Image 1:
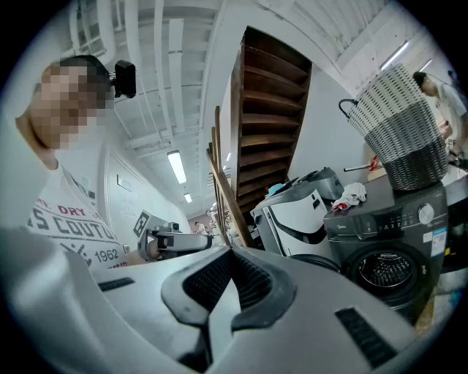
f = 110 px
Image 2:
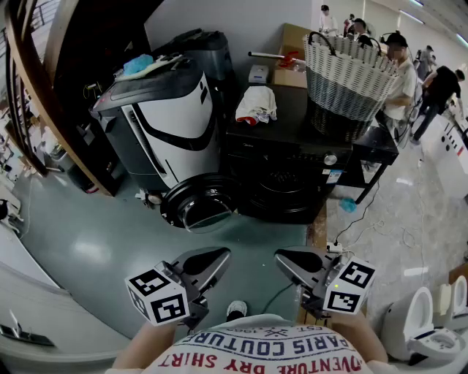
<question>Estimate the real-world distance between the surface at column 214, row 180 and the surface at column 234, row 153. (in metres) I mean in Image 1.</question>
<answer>0.99 metres.</answer>
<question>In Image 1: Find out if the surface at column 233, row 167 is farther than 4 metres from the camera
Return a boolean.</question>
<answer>False</answer>
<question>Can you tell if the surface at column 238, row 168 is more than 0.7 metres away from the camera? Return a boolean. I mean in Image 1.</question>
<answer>True</answer>
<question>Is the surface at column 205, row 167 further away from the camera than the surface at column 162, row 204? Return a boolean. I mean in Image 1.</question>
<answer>True</answer>
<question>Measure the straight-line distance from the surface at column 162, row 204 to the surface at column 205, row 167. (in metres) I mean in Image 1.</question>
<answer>1.32 metres.</answer>
